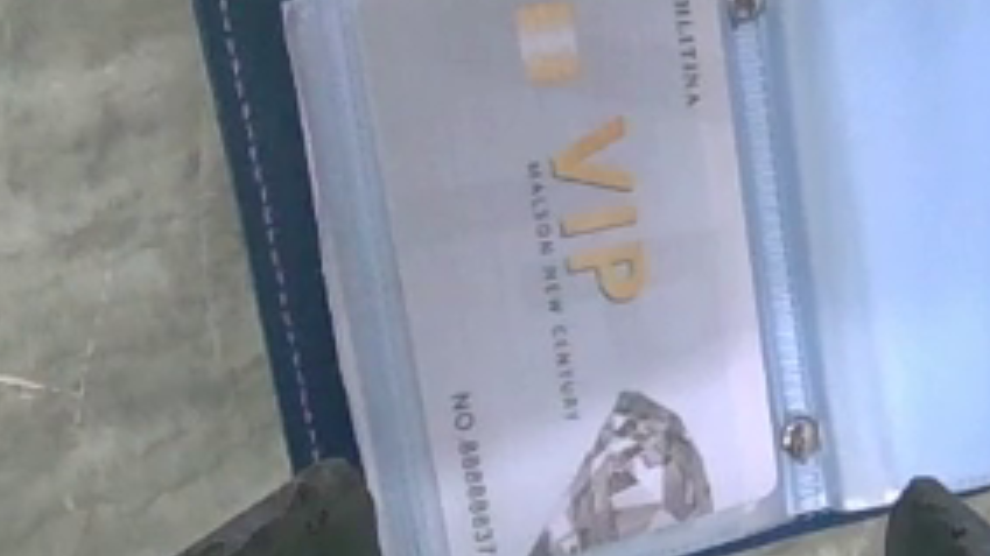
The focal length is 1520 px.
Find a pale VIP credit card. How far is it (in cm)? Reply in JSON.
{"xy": [543, 50], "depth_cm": 21.4}
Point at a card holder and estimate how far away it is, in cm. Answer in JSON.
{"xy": [718, 173], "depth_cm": 22.7}
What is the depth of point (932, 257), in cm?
24.1
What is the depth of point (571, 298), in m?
0.221
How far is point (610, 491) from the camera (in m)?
0.228
